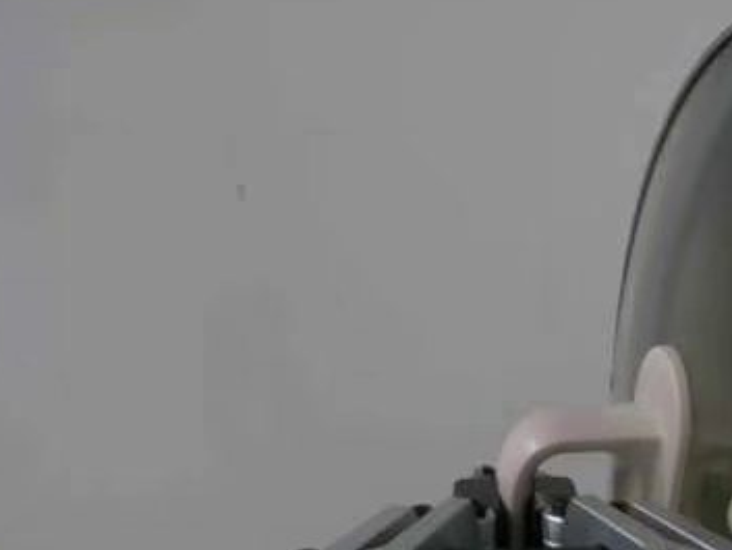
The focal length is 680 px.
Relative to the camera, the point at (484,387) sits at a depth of 48.0 cm.
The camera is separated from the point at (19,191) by 52.3 cm.
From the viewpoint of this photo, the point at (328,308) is 49.6 cm away.
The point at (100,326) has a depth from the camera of 51.4 cm.
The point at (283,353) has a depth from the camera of 49.9 cm.
